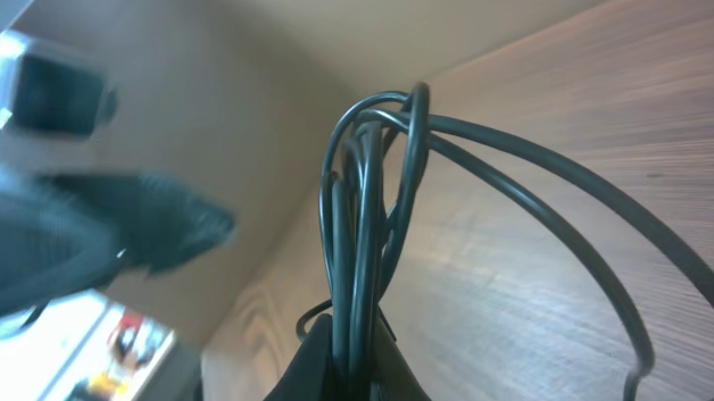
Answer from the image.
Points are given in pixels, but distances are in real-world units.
line length pixel column 133, row 358 to pixel column 699, row 202 - 221.5 centimetres
viewer distance to pixel column 699, row 202 - 23.7 centimetres
distance between pixel column 686, row 320 and pixel column 699, row 217 - 6.9 centimetres
pixel column 686, row 320 z distance from camera - 20.9 centimetres
nearer to lens (pixel column 440, row 280 / pixel column 133, row 358) - Pixel column 440, row 280
pixel column 27, row 379 behind pixel column 699, row 217 (depth) - 167.7 centimetres
pixel column 93, row 318 distance to camera - 201.8 centimetres
